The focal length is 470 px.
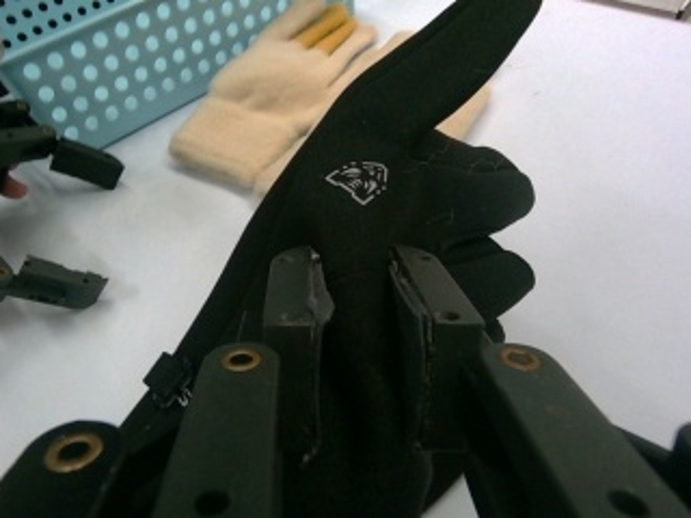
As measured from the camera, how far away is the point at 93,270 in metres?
0.258

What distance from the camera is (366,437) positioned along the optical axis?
89 millimetres

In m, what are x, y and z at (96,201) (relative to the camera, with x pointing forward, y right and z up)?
(0.292, -0.162, 0.037)

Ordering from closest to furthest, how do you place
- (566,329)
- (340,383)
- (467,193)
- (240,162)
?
(340,383), (467,193), (566,329), (240,162)

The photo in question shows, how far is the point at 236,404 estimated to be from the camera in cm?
6.0

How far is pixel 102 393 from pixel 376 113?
189mm

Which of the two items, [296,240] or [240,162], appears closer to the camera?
[296,240]

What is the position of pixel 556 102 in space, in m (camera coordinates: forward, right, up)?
(0.313, 0.136, 0.101)

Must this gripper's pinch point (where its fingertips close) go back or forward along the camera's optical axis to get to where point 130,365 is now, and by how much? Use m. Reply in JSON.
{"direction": "forward", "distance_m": 0.109}

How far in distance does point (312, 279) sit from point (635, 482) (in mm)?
56

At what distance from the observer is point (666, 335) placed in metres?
0.212

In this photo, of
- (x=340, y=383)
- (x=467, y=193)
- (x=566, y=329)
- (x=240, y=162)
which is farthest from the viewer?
(x=240, y=162)

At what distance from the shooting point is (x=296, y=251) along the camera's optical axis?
0.332 ft

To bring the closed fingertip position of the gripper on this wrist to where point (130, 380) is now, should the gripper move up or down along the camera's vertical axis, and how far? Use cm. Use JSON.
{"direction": "down", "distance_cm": 5.2}

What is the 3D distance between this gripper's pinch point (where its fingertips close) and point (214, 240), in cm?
17.1

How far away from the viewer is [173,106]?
343 mm

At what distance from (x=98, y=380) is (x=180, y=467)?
0.654 ft

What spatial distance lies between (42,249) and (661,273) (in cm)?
33.5

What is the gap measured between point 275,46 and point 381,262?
285 millimetres

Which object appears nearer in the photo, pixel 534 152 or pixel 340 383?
pixel 340 383

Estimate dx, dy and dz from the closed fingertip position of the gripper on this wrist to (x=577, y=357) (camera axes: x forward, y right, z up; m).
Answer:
(0.095, 0.099, -0.036)

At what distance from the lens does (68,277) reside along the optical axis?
8.68 inches

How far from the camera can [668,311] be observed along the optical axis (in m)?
0.218

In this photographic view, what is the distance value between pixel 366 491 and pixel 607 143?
0.272 metres

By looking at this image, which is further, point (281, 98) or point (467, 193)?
point (281, 98)

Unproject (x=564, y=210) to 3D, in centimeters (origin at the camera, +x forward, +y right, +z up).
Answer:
(25.8, 11.6, 2.6)

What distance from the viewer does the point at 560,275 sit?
0.766 ft
